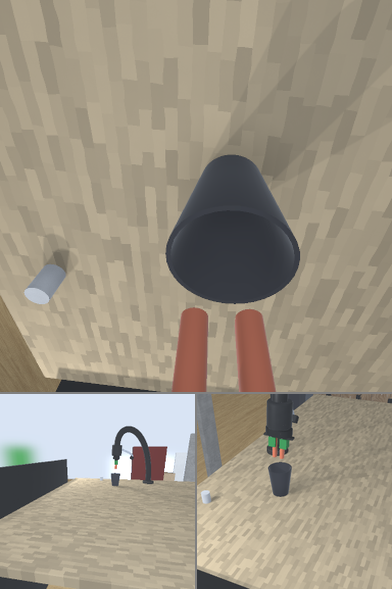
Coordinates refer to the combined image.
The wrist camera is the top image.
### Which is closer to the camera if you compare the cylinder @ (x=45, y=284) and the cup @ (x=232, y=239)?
The cup.

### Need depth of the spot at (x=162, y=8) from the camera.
About 6.7 inches.

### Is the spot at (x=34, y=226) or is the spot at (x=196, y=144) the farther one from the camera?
The spot at (x=34, y=226).

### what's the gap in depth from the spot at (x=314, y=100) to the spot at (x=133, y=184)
About 2.2 inches.

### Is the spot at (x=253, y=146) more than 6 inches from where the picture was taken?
Yep.

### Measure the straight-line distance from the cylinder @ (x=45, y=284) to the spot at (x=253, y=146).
About 10.4 inches.

